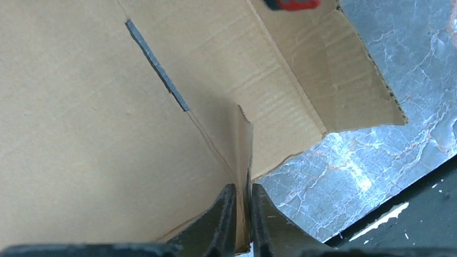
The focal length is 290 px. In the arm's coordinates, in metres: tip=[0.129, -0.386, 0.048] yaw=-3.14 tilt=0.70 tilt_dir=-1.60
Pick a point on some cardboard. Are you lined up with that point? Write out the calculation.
Cardboard: at (91, 166)
Going straight down, the gripper lands at: (242, 175)
Error right in the picture ≈ -0.094 m
Error up in the picture ≈ 0.006 m
Picture right, in the arm's axes = (cos(yaw), sin(yaw)) = (cos(-3.14), sin(-3.14)) = (-1.000, -0.002)
Picture up, in the arm's axes = (-sin(yaw), cos(yaw)) = (0.002, -1.000)
Move = error right × picture right + error up × picture up = -0.094 × (-1.000, -0.002) + 0.006 × (0.002, -1.000) = (0.094, -0.006) m
New position = tip + move = (0.129, -0.386) + (0.094, -0.006) = (0.223, -0.392) m
Distance to move = √(0.094² + (-0.006)²) = 0.094 m
Lined up (within 0.02 m)? 0.094 ≥ 0.02, so no
